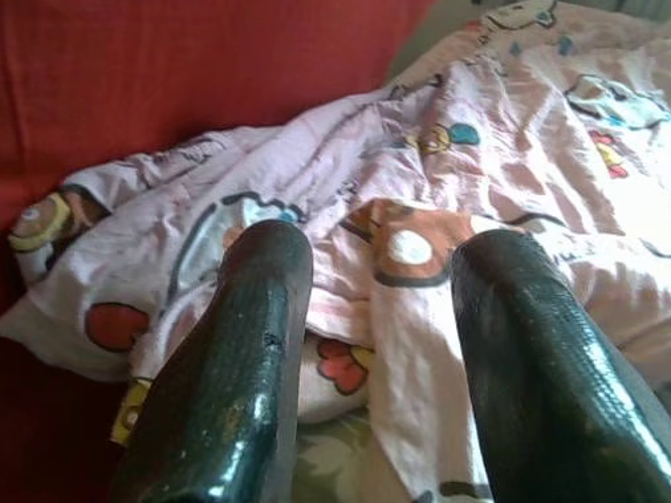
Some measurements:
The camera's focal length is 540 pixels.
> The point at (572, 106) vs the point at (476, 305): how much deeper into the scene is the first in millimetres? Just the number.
792
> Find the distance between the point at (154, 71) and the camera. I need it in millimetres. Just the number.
487
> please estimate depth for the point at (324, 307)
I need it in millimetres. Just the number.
473
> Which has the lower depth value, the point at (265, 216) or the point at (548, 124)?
point at (265, 216)
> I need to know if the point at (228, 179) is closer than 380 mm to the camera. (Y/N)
N
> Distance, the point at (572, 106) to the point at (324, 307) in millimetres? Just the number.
643
